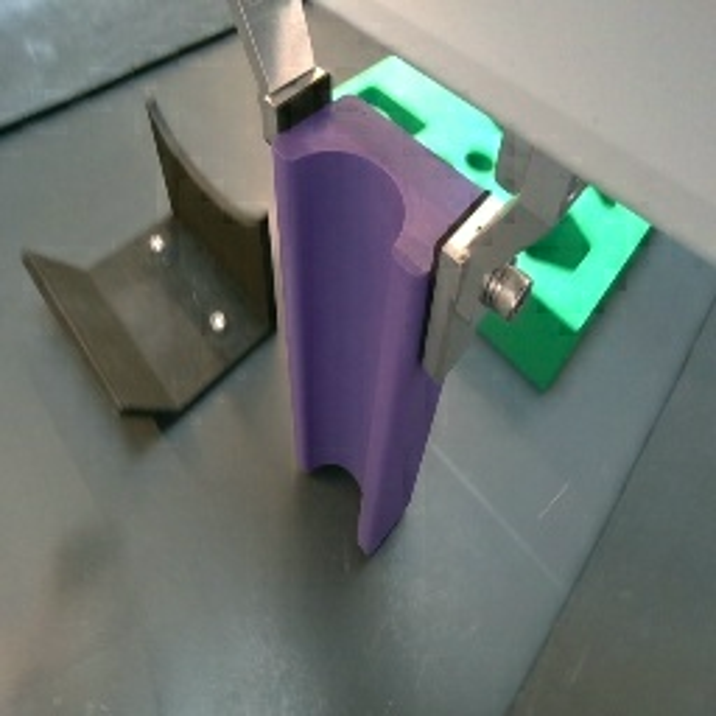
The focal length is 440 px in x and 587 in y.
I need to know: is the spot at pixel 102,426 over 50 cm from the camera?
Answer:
no
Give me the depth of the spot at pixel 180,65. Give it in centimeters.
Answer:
44.8 cm
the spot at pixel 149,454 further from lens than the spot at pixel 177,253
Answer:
no
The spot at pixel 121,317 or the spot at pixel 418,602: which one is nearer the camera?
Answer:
the spot at pixel 418,602
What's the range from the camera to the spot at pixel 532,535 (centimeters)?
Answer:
24.3 cm
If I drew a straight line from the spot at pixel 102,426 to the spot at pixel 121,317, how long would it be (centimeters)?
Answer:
5.8 cm
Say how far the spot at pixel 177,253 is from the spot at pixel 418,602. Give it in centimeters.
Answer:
23.9 cm
